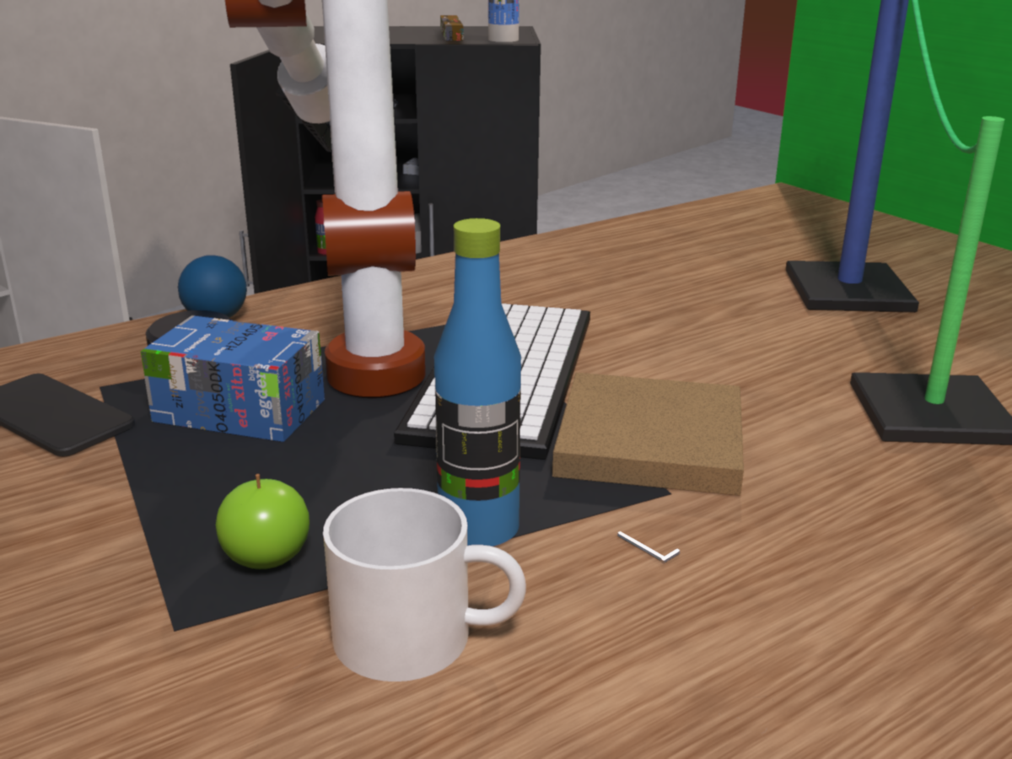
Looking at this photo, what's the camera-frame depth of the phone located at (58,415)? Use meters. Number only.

0.909

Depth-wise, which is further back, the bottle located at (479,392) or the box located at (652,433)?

box

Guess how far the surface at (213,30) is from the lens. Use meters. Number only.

3.204

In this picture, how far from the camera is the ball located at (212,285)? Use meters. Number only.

1.078

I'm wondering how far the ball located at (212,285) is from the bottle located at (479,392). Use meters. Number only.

0.490

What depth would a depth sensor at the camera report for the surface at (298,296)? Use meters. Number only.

1.191

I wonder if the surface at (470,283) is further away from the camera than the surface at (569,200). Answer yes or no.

no

